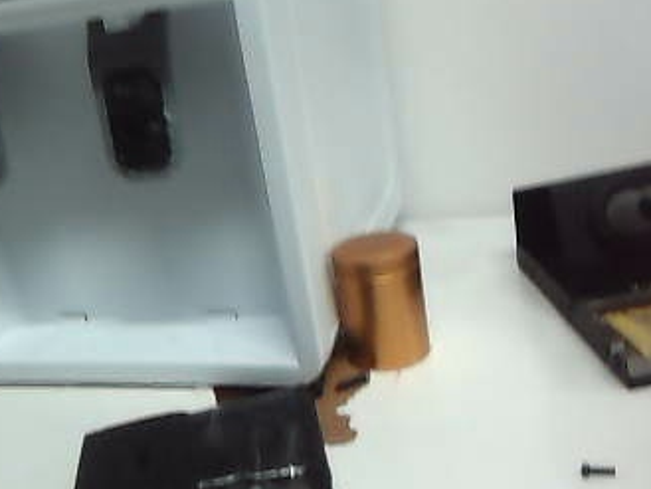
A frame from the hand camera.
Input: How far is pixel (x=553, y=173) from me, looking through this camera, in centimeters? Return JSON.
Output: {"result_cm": 64.0}
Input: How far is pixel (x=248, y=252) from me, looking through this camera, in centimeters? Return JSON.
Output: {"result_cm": 48.9}
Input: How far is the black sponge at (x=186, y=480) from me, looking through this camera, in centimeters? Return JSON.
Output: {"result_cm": 36.3}
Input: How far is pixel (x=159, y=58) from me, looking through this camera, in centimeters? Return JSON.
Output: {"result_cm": 42.2}
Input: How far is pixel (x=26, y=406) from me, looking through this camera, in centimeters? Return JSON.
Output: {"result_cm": 49.2}
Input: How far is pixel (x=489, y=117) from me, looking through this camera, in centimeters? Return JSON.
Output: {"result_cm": 63.2}
